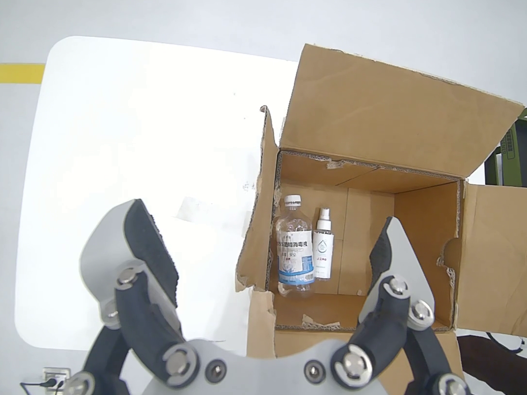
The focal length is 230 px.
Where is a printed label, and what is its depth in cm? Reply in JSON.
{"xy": [294, 245], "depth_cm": 39.5}
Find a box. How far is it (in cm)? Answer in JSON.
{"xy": [376, 140], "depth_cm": 30.3}
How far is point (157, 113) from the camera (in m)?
0.443
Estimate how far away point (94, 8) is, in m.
1.013
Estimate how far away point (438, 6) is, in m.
1.365
